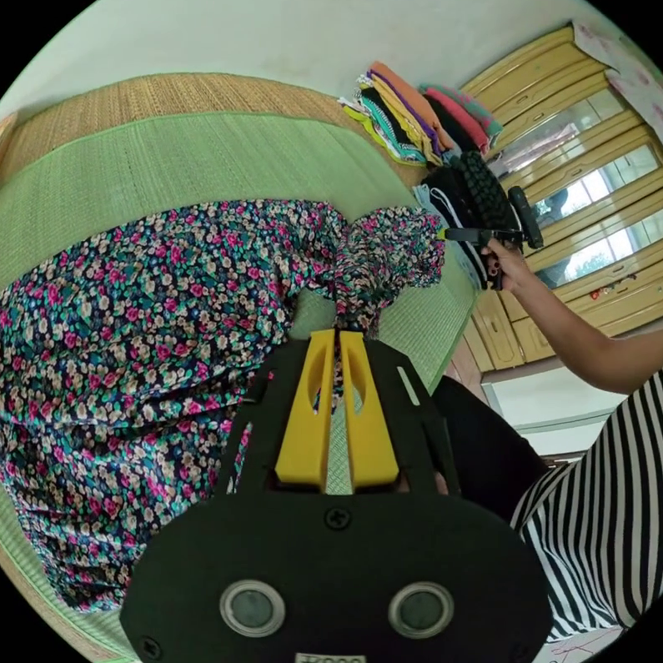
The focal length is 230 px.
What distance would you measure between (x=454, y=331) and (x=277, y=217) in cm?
44.3

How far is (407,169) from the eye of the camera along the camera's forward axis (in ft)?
2.31

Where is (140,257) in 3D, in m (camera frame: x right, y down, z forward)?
(-0.222, -0.088, 0.214)

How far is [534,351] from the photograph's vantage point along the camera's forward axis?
1314 millimetres

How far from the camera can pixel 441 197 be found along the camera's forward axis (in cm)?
60.5

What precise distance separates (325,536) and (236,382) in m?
0.22

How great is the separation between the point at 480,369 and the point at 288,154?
189.4 centimetres

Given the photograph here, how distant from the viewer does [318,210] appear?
1.242 ft

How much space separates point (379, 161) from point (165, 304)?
69.8 centimetres

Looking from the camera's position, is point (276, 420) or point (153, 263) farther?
point (153, 263)

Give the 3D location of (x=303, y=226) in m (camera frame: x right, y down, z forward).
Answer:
(-0.044, -0.163, 0.346)

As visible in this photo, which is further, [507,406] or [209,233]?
[507,406]

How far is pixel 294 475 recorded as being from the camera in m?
0.06

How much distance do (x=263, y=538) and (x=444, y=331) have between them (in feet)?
1.68

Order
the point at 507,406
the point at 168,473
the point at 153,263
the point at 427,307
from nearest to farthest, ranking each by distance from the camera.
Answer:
the point at 168,473 → the point at 153,263 → the point at 427,307 → the point at 507,406

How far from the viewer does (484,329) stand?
4.929ft

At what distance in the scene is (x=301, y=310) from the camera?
0.31 meters

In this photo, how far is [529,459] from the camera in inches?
12.05

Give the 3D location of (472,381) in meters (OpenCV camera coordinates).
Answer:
(1.000, 0.347, 1.470)

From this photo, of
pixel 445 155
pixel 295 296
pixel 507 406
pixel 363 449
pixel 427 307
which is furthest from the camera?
pixel 507 406

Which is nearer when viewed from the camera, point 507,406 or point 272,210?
point 272,210

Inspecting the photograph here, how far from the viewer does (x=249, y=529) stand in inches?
1.64

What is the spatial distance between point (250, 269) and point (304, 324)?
10.3 centimetres
